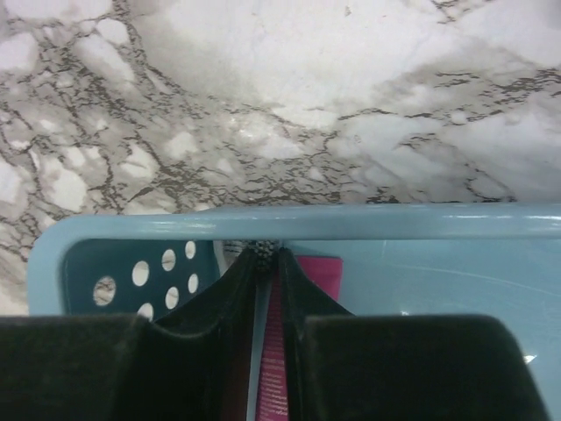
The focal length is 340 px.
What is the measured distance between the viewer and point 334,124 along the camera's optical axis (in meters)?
0.144

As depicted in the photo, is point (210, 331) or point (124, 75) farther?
point (124, 75)

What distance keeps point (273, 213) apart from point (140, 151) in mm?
115

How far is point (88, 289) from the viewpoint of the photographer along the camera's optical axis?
9.4 cm

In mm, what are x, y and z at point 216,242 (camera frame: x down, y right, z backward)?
(14, -31, -163)

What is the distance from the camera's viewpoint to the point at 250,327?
111mm

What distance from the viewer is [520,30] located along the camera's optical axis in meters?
0.125

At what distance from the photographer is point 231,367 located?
0.248 feet

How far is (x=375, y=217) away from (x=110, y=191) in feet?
0.480

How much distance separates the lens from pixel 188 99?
15.5 centimetres

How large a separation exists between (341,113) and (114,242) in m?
0.099

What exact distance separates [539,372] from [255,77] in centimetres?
17.2

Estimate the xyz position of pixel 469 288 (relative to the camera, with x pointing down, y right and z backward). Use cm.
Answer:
(3.1, 7.7, -14.1)

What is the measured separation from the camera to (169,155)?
16.1 cm

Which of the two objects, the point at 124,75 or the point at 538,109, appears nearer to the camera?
the point at 538,109

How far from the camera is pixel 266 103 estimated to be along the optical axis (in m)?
0.148

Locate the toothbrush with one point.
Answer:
(258, 342)
